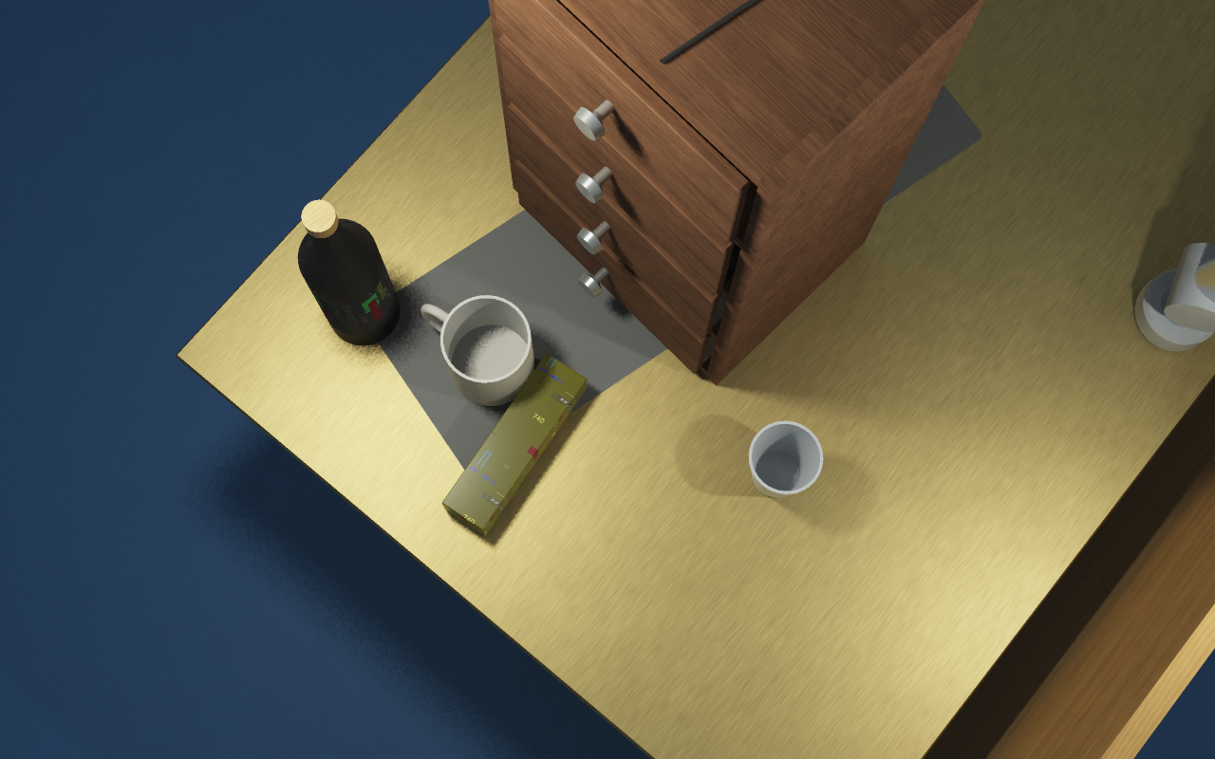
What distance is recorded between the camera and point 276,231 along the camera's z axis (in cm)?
242.4

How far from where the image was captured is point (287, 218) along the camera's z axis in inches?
95.60

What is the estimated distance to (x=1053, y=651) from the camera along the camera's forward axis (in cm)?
180.9

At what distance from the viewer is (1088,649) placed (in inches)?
64.98

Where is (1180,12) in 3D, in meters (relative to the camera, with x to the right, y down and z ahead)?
(0.635, -0.407, 1.852)

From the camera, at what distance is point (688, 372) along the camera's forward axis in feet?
5.739

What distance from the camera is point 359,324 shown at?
167.6 cm

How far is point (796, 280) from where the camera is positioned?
1.608 meters

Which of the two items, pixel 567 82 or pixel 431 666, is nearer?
pixel 567 82

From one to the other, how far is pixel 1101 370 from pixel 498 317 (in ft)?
2.081

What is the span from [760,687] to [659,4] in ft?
2.453

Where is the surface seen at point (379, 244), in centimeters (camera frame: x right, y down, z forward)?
(-24.3, -14.4, 178.0)

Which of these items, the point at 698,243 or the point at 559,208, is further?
the point at 559,208

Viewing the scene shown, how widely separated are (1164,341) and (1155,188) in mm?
180

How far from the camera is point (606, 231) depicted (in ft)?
5.092

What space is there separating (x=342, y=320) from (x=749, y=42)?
0.608m

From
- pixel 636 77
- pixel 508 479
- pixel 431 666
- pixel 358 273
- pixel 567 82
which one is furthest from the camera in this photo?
pixel 431 666

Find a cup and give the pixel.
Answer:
[785,458]

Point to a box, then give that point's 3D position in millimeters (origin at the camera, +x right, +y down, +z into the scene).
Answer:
(514, 444), at (-94, 66, 1688)
